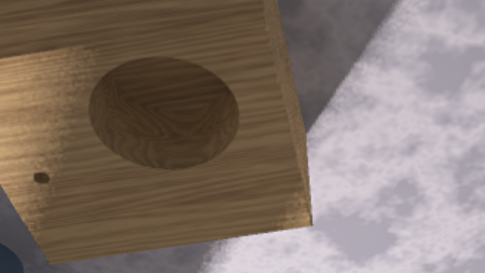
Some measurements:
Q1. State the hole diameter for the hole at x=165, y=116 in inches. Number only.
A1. 1.8

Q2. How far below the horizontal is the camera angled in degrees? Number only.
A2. 47

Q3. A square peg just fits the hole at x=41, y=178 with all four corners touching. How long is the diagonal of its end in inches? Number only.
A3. 0.2

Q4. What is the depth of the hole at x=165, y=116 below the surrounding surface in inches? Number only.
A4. 1.2

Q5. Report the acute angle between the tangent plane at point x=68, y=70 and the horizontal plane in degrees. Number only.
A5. 0

